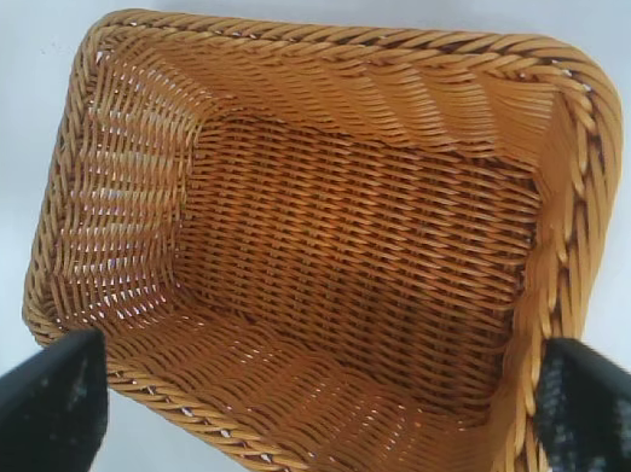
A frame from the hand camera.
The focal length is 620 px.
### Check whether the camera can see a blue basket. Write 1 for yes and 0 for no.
0

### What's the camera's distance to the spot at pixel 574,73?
7.6 in

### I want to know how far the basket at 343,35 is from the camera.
9.7 in

